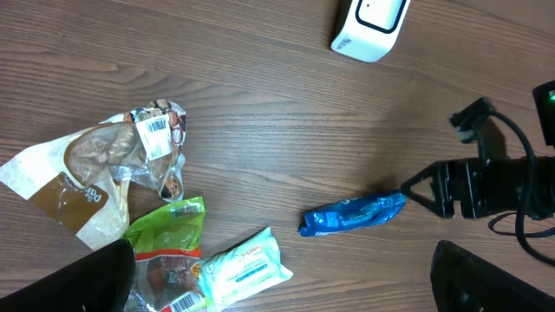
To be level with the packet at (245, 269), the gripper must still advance 8.6 in.
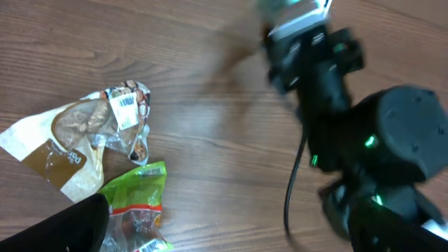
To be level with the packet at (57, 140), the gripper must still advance 8.7 in.
